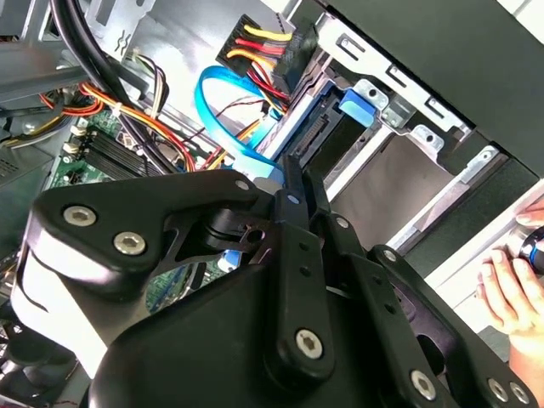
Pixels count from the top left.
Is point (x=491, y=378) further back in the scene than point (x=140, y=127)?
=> No
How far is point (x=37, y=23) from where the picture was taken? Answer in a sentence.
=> Point (x=37, y=23) sits 19 centimetres from the camera.
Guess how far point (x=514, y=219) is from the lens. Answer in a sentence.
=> Looking through the camera, point (x=514, y=219) is about 35 centimetres away.
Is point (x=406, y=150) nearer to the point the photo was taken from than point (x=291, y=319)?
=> No
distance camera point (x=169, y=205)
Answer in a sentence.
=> From the viewpoint of this photo, point (x=169, y=205) is 9 centimetres away.
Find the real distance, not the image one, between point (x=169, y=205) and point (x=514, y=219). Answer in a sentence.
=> The actual distance between point (x=169, y=205) and point (x=514, y=219) is close to 38 centimetres.
